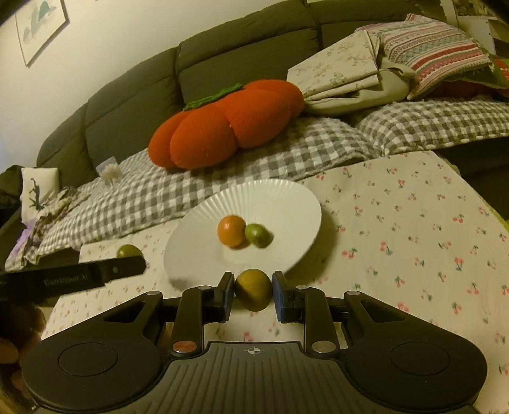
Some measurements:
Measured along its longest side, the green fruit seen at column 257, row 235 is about 3.7 cm.
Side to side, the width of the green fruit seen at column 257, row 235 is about 2.5 cm.
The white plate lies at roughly 31.0 cm from the camera.
